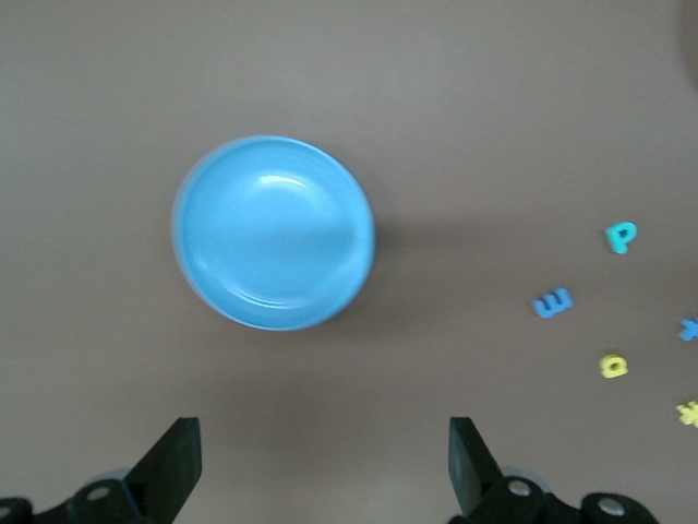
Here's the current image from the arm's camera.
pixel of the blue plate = column 273, row 233
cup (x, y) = not in the image
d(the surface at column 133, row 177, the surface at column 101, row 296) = 0.139 metres
